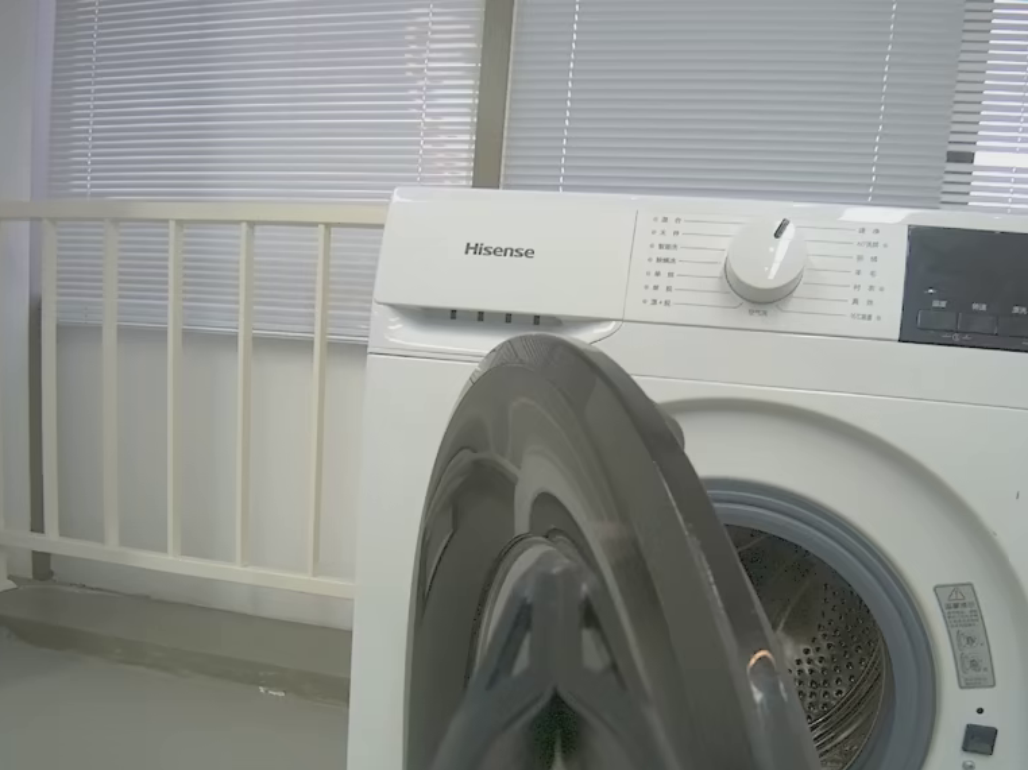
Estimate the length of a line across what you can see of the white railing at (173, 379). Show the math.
Actual size ~ 69.4 cm
Opposite edges: (170, 571), (177, 202)
Size in pixels = sqrt((177 - 170)**2 + (571 - 202)**2) = 369 px
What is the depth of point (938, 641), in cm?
46.3
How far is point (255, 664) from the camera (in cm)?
126.2
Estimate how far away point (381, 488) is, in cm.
50.8
